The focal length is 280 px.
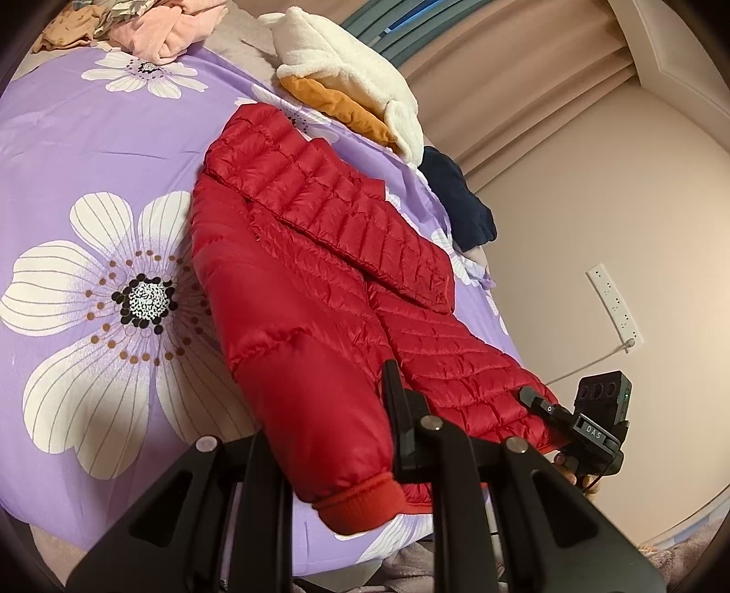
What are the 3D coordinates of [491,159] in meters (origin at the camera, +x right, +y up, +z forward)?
(0.765, 0.845, 1.431)

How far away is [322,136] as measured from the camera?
0.532m

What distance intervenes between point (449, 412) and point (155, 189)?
1.086 feet

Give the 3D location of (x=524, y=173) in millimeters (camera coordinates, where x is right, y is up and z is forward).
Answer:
(963, 758, 1382)

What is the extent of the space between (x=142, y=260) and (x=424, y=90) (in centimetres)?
147.8

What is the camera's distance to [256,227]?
0.794 feet

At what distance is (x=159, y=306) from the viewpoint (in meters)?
0.162

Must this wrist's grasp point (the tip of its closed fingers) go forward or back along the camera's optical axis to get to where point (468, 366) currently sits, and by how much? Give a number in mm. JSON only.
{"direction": "forward", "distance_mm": 120}

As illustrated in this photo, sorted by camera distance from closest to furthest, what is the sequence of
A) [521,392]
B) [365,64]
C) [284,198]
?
[521,392] → [284,198] → [365,64]

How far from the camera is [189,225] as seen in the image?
0.705 feet

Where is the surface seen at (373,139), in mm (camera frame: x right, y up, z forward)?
(18, 373, 583)

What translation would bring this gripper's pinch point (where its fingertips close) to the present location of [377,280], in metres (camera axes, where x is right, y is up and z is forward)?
(0.014, 0.056, 0.207)

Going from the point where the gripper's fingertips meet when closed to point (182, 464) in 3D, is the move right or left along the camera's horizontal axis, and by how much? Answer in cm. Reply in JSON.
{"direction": "left", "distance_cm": 5.0}

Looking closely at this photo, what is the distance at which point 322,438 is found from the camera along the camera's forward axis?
0.064 meters

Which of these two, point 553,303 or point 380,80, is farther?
point 553,303

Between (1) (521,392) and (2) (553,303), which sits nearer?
(1) (521,392)

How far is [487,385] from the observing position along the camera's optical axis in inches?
9.25

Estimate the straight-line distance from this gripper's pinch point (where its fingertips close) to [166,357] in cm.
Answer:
13.3

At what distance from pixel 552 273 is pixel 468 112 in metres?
0.955

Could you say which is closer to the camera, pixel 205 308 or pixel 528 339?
pixel 205 308

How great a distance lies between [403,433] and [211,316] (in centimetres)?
17.4

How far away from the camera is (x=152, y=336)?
0.147 metres

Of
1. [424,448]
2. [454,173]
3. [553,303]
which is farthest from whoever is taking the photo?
[553,303]

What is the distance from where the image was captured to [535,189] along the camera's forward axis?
1289 mm

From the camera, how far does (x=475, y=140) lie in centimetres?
133.6

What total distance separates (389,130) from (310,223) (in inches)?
17.94

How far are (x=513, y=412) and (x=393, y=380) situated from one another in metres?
0.177
